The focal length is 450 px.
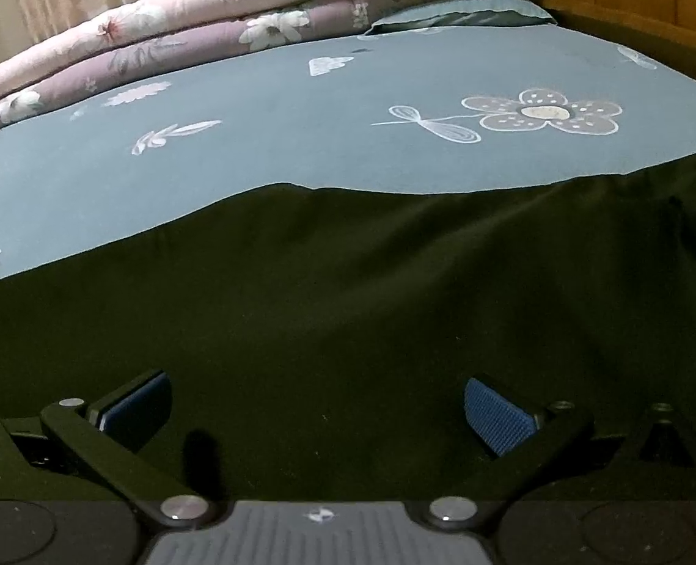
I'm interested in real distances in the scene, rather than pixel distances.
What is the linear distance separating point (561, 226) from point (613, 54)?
0.59 meters

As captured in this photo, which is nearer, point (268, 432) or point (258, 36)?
point (268, 432)

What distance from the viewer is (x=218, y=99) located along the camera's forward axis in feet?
1.88

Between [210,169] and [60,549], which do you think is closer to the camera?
[60,549]

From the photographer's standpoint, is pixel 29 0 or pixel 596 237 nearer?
pixel 596 237

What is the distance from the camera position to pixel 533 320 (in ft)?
0.54

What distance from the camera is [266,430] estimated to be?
153 millimetres

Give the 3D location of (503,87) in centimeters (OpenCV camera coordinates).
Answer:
(17.8, -21.8, 46.0)

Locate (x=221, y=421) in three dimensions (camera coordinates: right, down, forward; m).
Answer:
(-0.046, 0.051, 0.158)

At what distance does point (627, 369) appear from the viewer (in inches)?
5.57

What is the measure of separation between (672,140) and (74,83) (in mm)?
1224

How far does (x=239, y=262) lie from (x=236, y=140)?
9.12 inches

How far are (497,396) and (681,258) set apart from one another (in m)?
0.12

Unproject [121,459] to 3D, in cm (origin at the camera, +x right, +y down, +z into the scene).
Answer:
(-3.9, 3.1, 6.8)

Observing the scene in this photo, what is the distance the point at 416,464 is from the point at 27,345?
20.4 centimetres

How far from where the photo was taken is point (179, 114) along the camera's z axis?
54.4cm

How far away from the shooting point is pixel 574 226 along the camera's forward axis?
188 mm

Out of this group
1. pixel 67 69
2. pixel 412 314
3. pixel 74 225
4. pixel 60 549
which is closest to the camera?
pixel 60 549

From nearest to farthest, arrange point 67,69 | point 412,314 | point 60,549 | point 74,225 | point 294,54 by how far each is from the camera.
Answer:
point 60,549 → point 412,314 → point 74,225 → point 294,54 → point 67,69

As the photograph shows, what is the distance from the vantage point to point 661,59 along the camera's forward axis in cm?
52.0

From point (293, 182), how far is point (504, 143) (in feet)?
0.55

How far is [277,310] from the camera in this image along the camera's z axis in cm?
19.7

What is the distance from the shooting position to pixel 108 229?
309 mm
